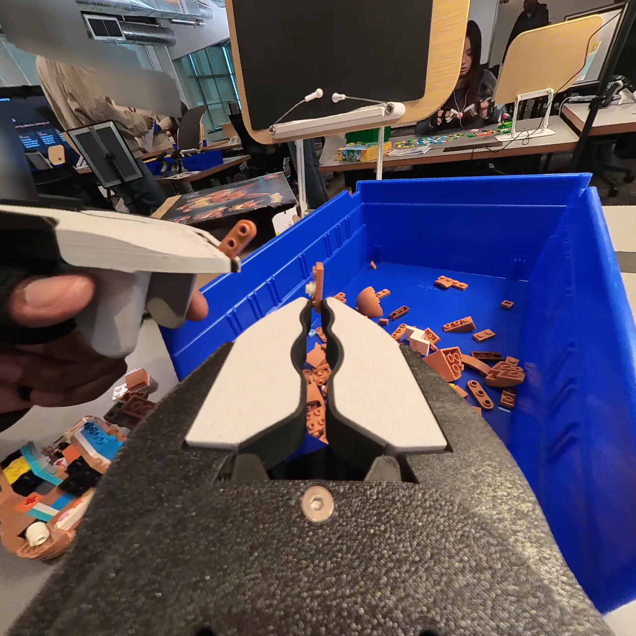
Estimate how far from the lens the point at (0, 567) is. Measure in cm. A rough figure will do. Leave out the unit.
16
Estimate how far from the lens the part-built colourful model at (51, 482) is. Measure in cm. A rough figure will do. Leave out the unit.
16
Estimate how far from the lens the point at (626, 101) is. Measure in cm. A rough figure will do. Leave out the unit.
124
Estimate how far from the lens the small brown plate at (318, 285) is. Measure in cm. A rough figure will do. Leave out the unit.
14
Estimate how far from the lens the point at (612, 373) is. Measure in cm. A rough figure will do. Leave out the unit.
9
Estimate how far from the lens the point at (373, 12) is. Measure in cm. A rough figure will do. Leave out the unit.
33
